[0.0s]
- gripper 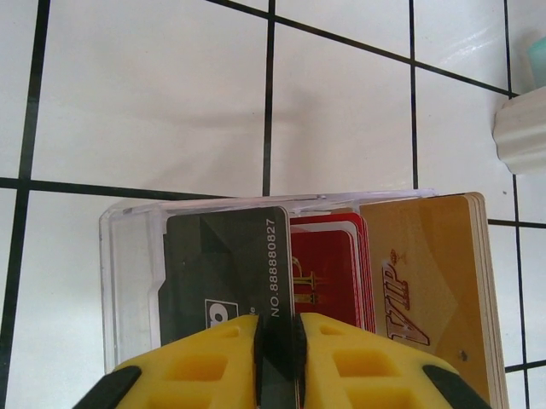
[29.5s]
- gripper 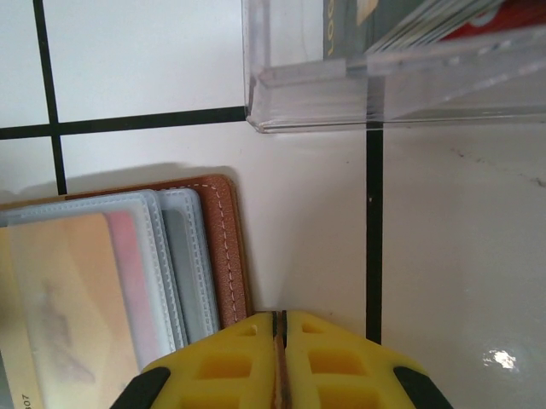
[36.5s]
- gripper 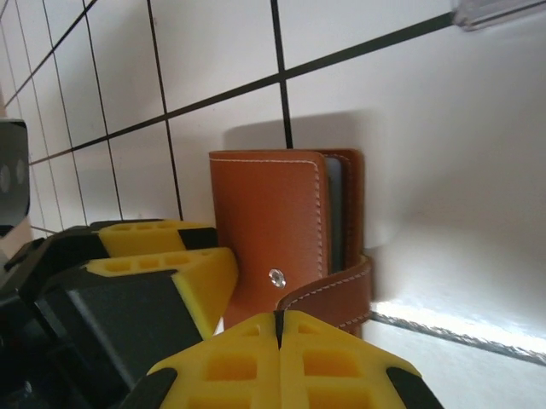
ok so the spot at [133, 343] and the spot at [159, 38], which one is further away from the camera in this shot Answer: the spot at [159, 38]
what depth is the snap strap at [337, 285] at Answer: 0.112 metres
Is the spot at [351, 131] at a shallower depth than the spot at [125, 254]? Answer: yes
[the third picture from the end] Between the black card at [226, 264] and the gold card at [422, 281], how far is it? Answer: 0.073 metres
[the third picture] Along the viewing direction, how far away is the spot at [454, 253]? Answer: 0.108 metres
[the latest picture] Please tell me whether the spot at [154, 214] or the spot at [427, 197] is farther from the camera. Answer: the spot at [154, 214]
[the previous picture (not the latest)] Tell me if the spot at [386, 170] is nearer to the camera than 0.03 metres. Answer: no
